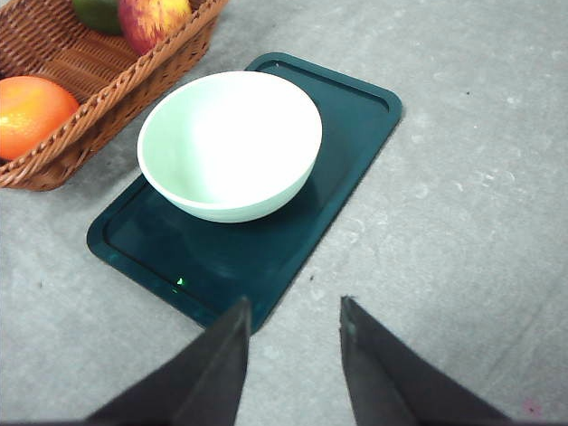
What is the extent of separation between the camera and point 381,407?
0.08m

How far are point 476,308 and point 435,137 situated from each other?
157 mm

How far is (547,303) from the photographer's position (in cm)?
27.8

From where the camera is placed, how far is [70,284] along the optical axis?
31.5 cm

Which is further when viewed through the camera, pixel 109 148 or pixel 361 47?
pixel 361 47

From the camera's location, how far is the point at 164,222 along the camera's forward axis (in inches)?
13.16

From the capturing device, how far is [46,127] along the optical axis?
326mm

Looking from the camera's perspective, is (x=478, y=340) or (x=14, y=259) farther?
(x=14, y=259)

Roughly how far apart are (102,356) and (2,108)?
0.20m

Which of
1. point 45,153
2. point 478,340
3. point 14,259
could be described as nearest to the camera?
point 478,340

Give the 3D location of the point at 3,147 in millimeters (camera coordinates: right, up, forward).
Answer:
(-216, 50, 321)

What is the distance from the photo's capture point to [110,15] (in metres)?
0.43

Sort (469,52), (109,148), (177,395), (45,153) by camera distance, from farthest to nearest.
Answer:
1. (469,52)
2. (109,148)
3. (45,153)
4. (177,395)

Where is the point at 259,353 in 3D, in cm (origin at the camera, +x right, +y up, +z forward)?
(-1.7, -9.4, 27.6)

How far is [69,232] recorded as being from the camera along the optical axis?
34.0 centimetres

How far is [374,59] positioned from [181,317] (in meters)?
0.32

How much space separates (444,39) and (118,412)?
1.529 feet

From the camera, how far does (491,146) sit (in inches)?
13.85

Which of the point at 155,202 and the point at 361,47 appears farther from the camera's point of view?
the point at 361,47

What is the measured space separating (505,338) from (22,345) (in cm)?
33.1

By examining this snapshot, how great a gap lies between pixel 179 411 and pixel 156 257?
0.857ft

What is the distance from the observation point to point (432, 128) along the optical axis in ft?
1.21

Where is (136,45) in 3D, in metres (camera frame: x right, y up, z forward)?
(-0.141, 0.160, 0.397)
